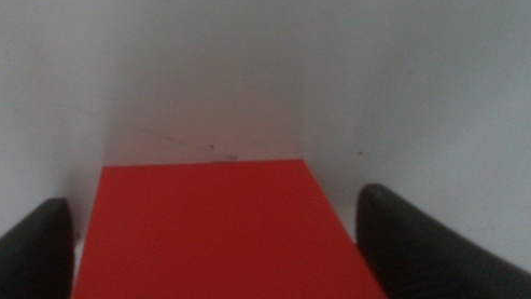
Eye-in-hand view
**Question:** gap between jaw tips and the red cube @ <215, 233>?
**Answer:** Estimated at 2.7 cm.

